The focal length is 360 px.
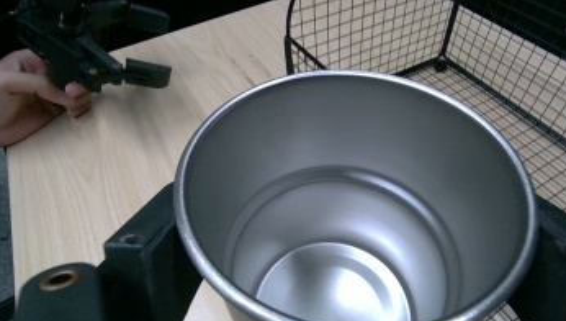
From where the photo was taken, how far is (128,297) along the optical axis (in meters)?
0.066

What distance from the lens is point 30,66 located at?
367 mm

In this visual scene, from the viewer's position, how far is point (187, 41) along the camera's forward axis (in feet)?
1.664

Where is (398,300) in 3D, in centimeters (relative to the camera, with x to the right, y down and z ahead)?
(3.7, 4.5, 11.0)

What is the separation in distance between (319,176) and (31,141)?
0.397m

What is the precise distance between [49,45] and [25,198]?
5.63 inches

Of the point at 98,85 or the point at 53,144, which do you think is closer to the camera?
the point at 98,85

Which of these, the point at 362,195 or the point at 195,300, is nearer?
the point at 362,195

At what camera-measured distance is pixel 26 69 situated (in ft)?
1.209

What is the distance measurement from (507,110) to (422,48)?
140 mm

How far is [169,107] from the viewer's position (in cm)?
41.6

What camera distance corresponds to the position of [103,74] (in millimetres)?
330

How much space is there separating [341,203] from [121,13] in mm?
380

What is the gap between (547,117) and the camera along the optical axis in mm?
347

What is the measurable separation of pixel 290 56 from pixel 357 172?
0.744 feet

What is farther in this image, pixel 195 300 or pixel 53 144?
pixel 53 144

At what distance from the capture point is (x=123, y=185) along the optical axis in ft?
1.129

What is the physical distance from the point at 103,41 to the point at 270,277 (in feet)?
1.214

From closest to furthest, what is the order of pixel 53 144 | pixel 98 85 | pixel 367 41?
1. pixel 98 85
2. pixel 53 144
3. pixel 367 41

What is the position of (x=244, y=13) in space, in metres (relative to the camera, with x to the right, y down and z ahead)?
(-0.057, -0.222, 0.549)

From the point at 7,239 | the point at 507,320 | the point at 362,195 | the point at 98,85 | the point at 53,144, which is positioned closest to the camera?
the point at 362,195

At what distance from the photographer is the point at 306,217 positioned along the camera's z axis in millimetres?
123

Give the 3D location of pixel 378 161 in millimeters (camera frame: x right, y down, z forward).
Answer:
(30, 0, 110)
